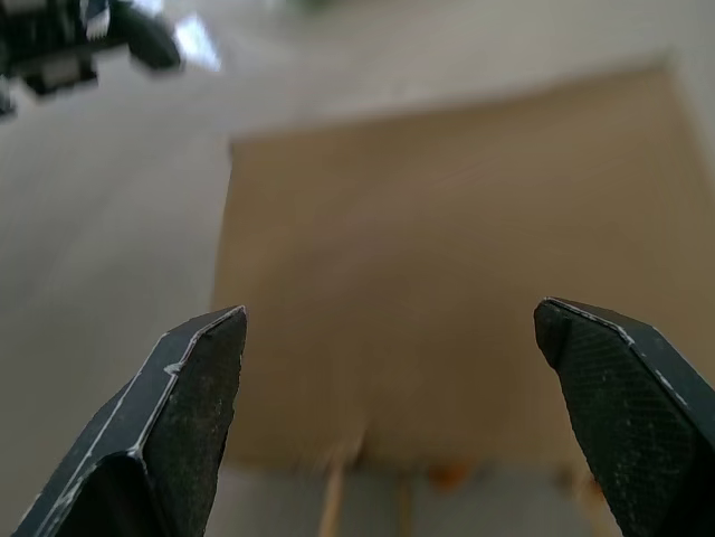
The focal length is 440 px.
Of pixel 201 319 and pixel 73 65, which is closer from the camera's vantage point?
pixel 201 319

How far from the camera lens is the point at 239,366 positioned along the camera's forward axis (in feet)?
0.311

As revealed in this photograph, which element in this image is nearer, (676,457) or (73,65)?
(676,457)

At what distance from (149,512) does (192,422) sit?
1.3 cm

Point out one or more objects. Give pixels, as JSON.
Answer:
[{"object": "bag", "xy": [447, 247]}]

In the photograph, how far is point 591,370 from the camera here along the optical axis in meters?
0.081

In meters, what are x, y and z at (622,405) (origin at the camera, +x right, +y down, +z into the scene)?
(0.044, 0.022, 0.072)

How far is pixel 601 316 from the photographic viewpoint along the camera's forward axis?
81 millimetres

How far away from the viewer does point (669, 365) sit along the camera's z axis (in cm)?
6.6

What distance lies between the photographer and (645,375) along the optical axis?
66mm

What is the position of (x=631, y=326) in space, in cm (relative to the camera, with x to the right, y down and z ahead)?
(4.8, 1.0, 7.5)

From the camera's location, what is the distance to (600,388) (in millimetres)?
78

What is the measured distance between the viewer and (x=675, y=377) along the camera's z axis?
64mm

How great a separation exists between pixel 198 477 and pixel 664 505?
0.070 metres

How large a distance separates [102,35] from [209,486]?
0.264m

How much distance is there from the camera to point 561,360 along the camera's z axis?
94 millimetres

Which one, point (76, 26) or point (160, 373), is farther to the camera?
point (76, 26)

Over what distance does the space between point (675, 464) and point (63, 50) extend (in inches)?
11.94
